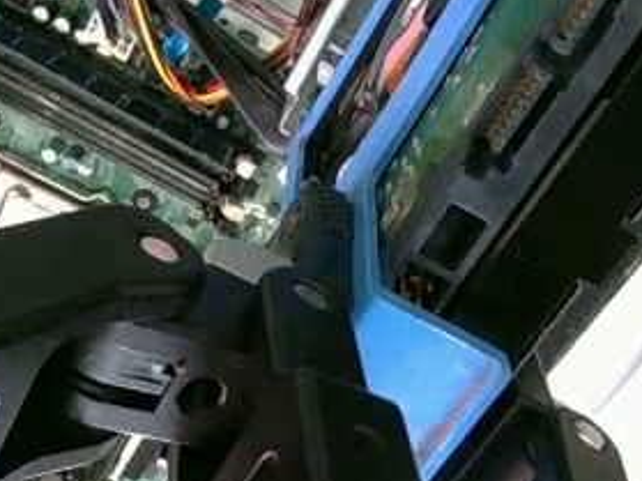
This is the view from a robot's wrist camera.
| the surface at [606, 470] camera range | 11.8 centimeters. |
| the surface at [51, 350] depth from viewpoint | 9.6 centimeters. |
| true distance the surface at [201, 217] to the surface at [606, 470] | 31.2 centimeters. |
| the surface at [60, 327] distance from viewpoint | 9.5 centimeters. |
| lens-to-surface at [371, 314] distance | 13.3 centimeters. |
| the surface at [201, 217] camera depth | 41.4 centimeters. |
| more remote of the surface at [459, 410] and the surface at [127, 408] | The surface at [459, 410]. |
